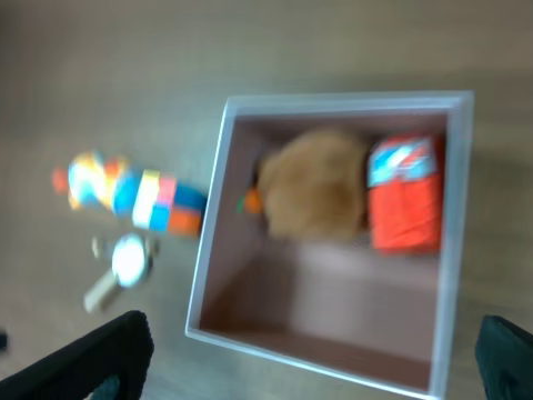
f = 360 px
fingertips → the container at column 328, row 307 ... 10.0 inches.
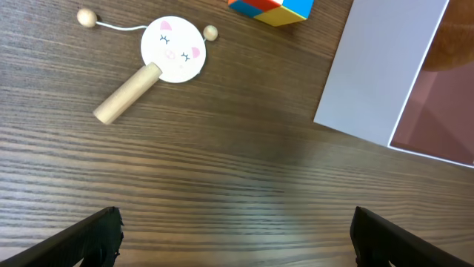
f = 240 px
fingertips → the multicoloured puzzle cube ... 6.2 inches.
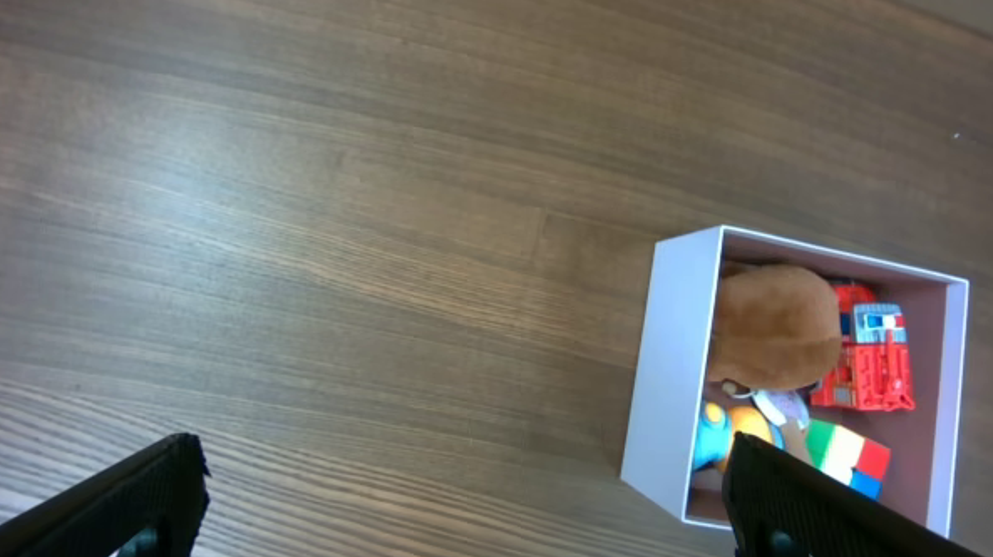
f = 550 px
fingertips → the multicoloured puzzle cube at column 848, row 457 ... 16.4 inches.
